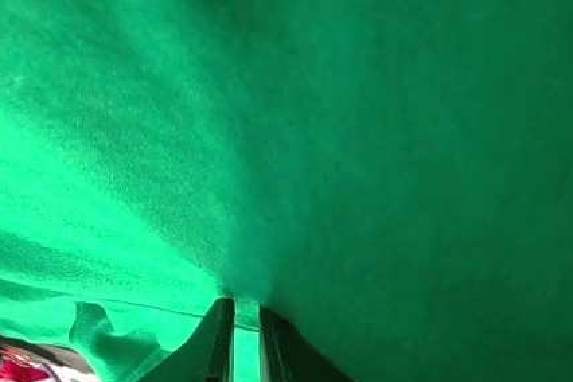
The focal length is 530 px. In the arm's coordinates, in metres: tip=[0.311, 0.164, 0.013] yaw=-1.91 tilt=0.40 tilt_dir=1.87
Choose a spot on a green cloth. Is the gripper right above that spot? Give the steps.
Green cloth: at (385, 128)
Where the gripper would land: (250, 296)
Error right in the image ≈ 0.022 m
Error up in the image ≈ 0.068 m
Image right, in the arm's axes = (cos(yaw), sin(yaw)) = (cos(-1.91), sin(-1.91)) = (-0.333, -0.943)
Image up, in the arm's axes = (-sin(yaw), cos(yaw)) = (0.943, -0.333)
Move = error right × image right + error up × image up = 0.022 × (-0.333, -0.943) + 0.068 × (0.943, -0.333) = (0.057, -0.043) m
Goal = tip + move = (0.311, 0.164) + (0.057, -0.043) = (0.368, 0.121) m
Distance to move = √(0.057² + (-0.043)²) = 0.071 m
Lined up (within 0.02 m)? 0.071 ≥ 0.02, so no
